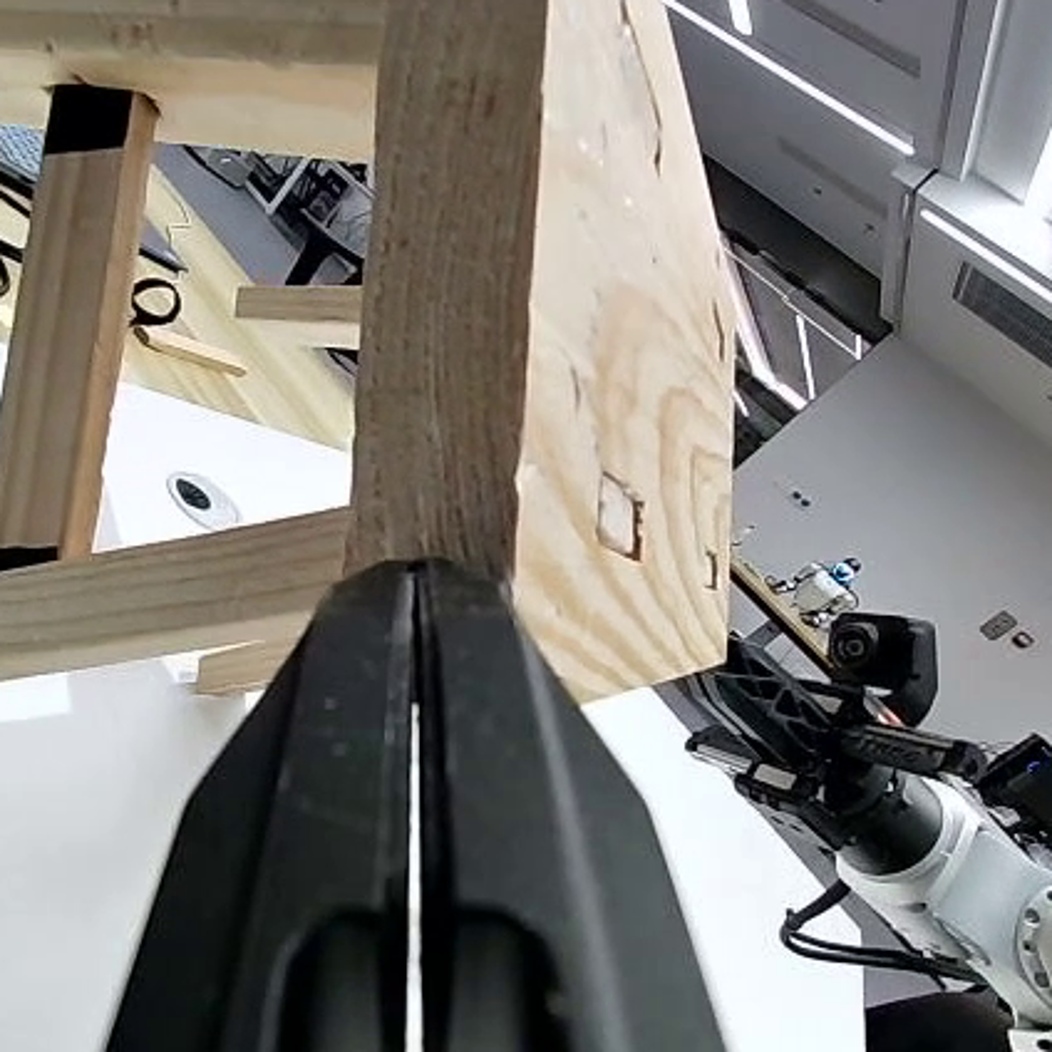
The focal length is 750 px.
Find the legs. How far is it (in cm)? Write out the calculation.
Location: (70, 318)
Endpoints: (14, 327), (121, 345)
Size in the image = sqrt((121 - 14)**2 + (345 - 327)**2) = 109 px
Actual size ~ 2.5 cm
Depth = focal length * actual size / size in the image = 750 * 2.5 / 109 = 17.2 cm
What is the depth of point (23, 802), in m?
0.256
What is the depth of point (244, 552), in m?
0.129
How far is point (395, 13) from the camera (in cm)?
11.9
